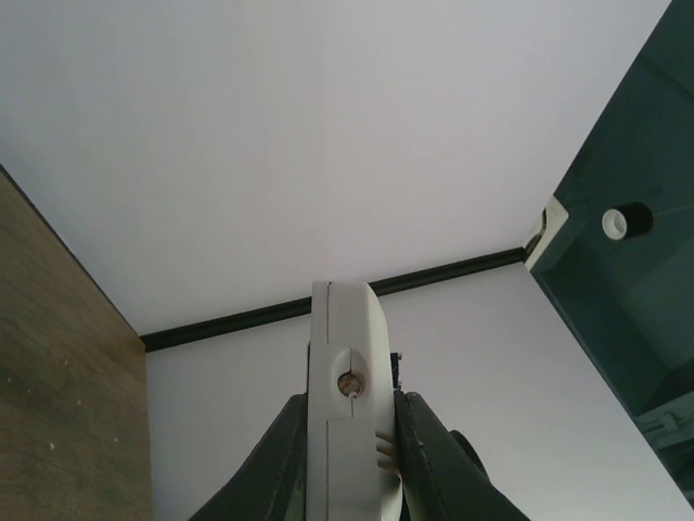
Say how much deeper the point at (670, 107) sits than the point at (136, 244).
1362mm
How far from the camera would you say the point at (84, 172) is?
560mm
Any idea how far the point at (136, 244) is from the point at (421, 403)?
710mm
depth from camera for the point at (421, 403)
84mm
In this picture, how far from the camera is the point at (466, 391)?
896mm
